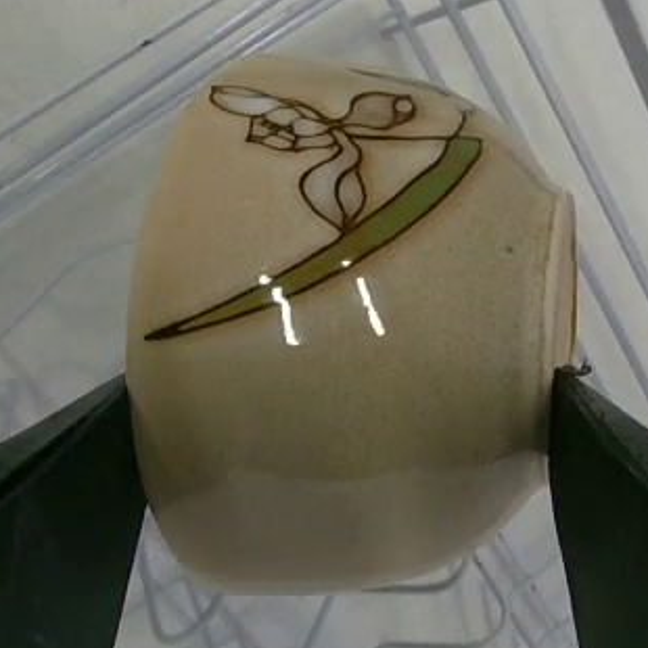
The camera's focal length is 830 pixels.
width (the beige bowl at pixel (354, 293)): 7.4 centimeters
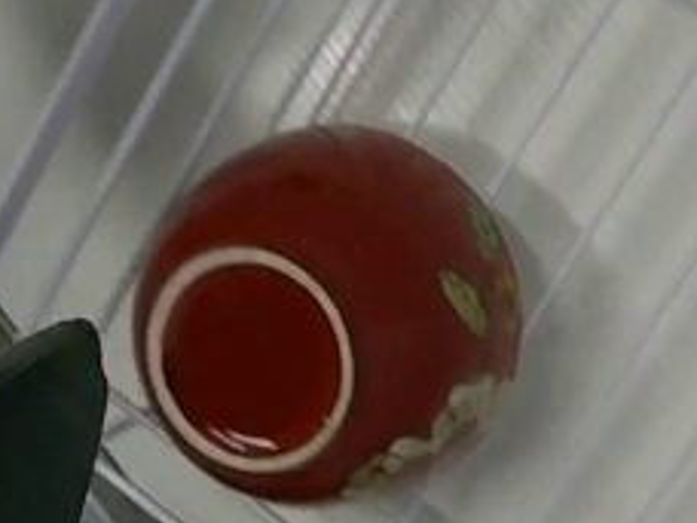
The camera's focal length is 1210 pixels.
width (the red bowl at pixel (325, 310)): 10.6 centimeters
